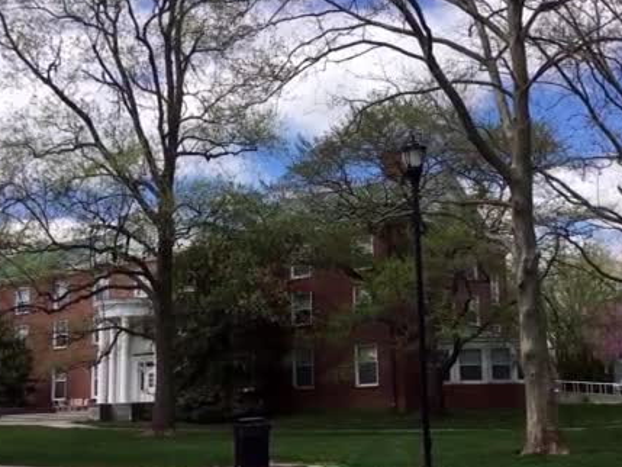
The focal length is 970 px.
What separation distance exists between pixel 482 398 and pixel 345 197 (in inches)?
602

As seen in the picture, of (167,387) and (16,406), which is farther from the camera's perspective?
(16,406)

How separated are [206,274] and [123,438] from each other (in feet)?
25.5

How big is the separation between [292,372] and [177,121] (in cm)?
1721

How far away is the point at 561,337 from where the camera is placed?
4105 centimetres

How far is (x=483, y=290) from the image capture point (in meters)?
38.4

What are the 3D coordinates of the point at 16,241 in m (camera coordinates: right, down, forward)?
(-8.53, 0.23, 28.38)

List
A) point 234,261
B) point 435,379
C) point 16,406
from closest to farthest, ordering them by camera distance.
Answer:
point 234,261, point 435,379, point 16,406

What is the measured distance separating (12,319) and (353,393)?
68.1ft

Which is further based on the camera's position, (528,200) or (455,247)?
(455,247)

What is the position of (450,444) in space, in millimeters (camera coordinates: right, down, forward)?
(3275, 4966, 22600)

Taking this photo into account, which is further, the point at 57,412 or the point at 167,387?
the point at 57,412

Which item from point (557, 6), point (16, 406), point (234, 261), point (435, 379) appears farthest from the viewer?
point (16, 406)

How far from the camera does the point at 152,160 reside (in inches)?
1201

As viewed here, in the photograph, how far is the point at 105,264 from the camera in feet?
99.9

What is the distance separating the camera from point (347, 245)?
118 feet

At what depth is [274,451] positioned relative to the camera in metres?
22.4

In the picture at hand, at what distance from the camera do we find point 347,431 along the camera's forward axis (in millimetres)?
31121

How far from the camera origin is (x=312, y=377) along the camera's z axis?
45003 millimetres

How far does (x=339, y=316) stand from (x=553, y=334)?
12286 mm

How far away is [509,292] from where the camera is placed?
117 ft

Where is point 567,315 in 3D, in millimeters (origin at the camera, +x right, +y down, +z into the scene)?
(12507, 3994, 46615)

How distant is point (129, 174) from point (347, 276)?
13.2 metres
